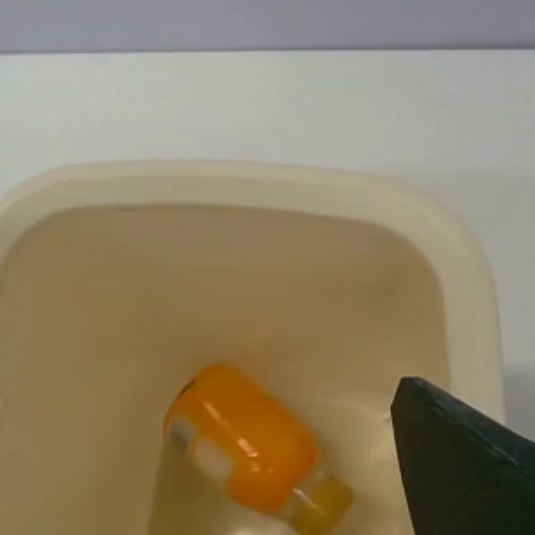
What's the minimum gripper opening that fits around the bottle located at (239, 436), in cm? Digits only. 5.9
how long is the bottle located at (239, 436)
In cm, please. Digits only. 12.0
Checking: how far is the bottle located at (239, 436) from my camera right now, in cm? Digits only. 41.1
